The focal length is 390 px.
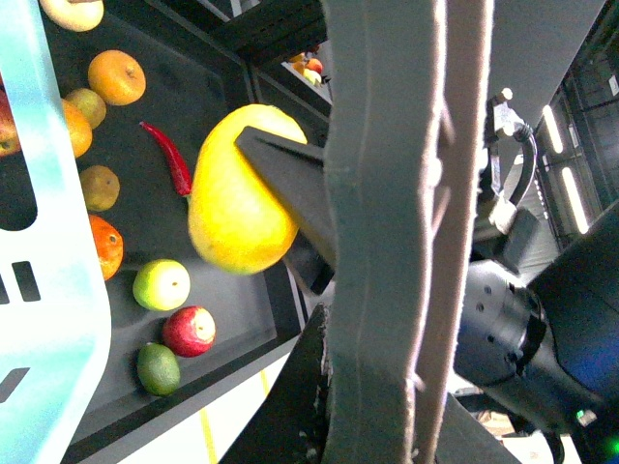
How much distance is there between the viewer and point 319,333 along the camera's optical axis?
0.277 feet

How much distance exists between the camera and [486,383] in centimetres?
18.4

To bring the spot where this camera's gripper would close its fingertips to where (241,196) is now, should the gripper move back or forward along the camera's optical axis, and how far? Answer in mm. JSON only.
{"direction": "forward", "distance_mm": 42}

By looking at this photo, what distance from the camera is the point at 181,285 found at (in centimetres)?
57.9

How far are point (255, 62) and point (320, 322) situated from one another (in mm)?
1026

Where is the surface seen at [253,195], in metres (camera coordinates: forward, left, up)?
(0.145, 0.020, 0.015)

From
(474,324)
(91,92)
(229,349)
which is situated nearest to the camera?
(474,324)

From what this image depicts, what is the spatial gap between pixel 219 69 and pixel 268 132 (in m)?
0.871

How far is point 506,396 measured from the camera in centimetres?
18.4

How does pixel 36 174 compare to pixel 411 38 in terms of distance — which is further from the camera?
pixel 36 174

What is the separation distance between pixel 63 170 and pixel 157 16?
67.1 cm

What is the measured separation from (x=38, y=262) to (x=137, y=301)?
38.8cm

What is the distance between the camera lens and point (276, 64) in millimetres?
1023

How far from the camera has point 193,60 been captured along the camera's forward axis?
0.859 m

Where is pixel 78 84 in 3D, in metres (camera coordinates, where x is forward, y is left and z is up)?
(0.578, 0.348, 0.229)

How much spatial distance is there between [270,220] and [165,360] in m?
0.480

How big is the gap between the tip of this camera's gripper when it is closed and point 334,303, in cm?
4.7

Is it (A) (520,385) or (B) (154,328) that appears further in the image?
(B) (154,328)

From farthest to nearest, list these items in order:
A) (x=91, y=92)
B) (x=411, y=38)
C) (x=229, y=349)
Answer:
(x=229, y=349) > (x=91, y=92) > (x=411, y=38)

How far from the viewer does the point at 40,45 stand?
18.2 centimetres

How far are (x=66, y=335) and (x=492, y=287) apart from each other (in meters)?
0.227

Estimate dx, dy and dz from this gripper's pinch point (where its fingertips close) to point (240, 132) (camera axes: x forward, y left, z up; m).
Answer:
(0.049, 0.036, 0.062)

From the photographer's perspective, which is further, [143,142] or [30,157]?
[143,142]

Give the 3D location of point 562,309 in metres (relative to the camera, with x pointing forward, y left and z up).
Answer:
(0.180, -0.120, -0.035)

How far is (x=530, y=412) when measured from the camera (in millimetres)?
184

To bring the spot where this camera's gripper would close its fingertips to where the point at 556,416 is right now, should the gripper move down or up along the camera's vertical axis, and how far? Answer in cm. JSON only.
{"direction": "down", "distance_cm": 6.3}

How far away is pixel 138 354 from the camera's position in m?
0.555
